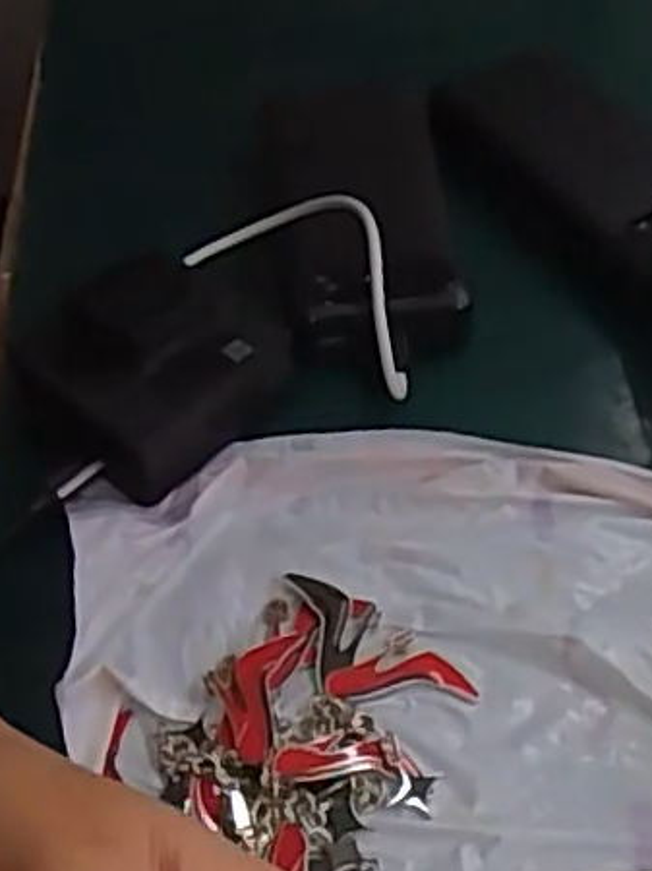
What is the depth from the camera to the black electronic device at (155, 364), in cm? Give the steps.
Edge pixels: (228, 282), (75, 453)
Real span across the view ≈ 8.2 cm
Span in the image = √((228 − 75)² + (453 − 282)²) = 229 px
Focal length ≈ 1140 px
Depth = focal length × real span / span in the image = 1140 × 8.2 / 229 = 40.8 cm
